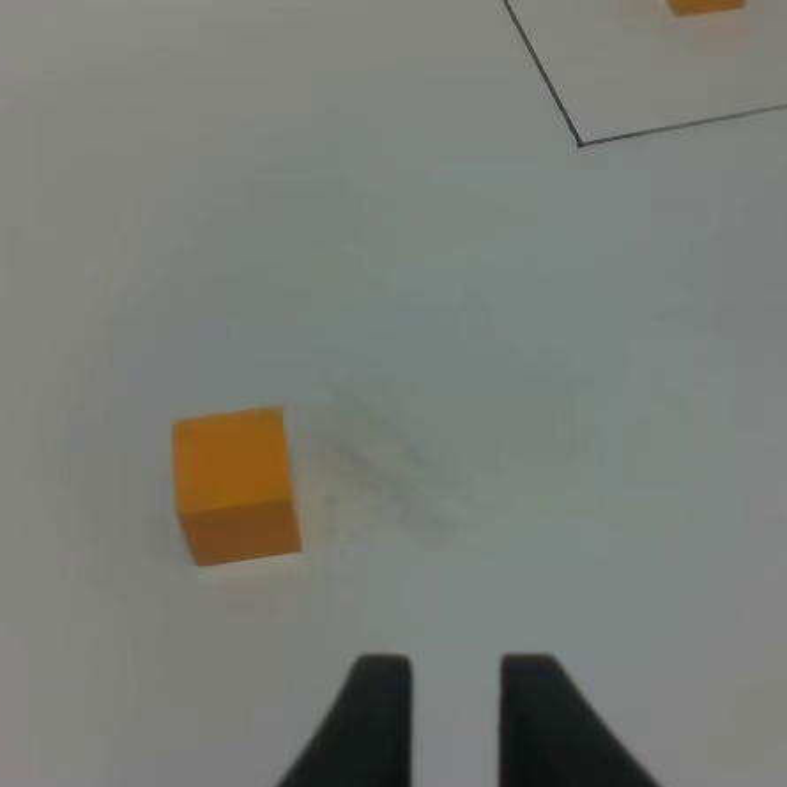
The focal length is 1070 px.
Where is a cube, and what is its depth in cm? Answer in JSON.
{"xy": [230, 455], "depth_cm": 37.5}
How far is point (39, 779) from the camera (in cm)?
35.5
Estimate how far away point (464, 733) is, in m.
0.365
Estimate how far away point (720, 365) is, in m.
0.451
